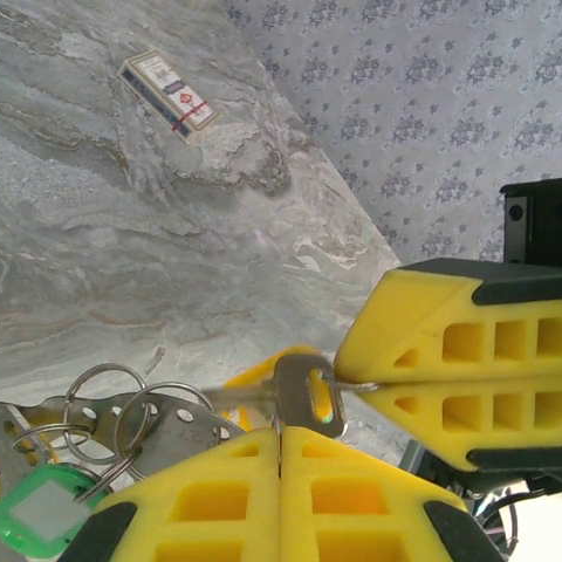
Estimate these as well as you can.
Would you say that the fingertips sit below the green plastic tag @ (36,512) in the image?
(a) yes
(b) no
b
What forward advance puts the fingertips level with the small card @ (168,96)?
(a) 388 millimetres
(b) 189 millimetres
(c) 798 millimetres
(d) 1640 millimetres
a
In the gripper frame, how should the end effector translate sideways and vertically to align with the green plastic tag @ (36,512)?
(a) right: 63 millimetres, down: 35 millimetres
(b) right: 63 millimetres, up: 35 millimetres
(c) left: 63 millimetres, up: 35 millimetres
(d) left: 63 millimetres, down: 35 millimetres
d
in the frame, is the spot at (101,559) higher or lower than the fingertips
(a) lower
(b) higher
a
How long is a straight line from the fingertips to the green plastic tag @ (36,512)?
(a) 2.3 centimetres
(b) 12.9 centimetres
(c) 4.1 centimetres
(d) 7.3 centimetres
d
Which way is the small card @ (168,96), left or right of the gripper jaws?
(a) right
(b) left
b
